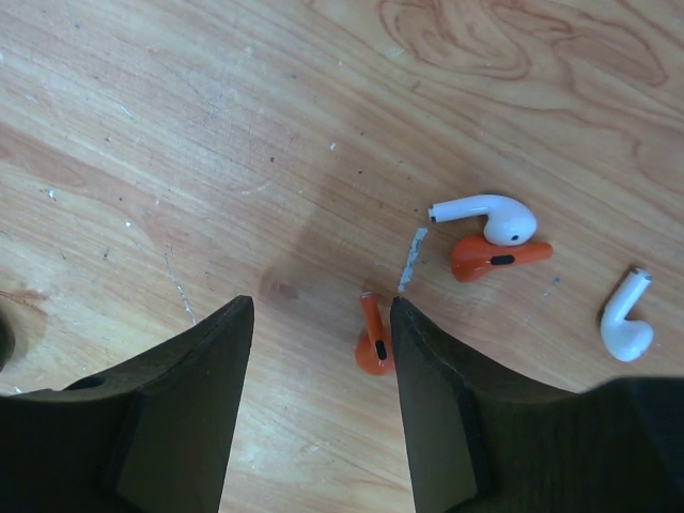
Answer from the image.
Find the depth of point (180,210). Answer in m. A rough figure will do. 0.15 metres
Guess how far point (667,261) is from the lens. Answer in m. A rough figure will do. 0.14 metres
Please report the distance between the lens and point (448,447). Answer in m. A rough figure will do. 0.07 metres
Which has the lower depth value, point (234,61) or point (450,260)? point (234,61)
